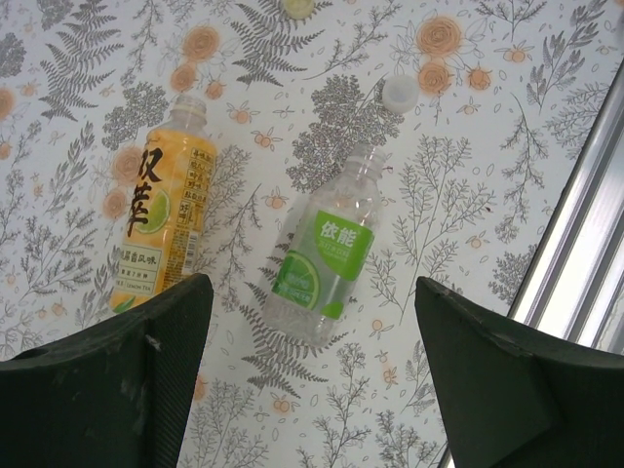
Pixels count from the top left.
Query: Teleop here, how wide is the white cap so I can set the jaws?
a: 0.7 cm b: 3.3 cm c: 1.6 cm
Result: b: 3.3 cm
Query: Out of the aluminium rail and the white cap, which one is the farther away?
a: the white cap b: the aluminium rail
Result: a: the white cap
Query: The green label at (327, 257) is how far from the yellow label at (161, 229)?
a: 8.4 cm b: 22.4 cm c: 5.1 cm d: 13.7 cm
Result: d: 13.7 cm
